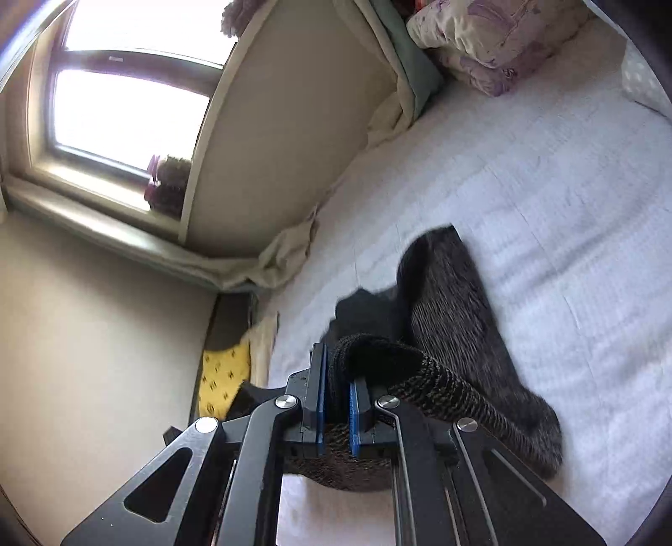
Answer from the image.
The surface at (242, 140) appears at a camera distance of 73.3 centimeters.
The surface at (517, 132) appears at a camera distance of 25.1 centimeters.
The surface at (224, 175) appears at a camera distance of 83.8 centimeters.
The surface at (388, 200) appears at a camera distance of 54.0 centimeters.
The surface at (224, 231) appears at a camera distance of 105.8 centimeters.
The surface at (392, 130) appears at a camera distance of 59.2 centimeters.
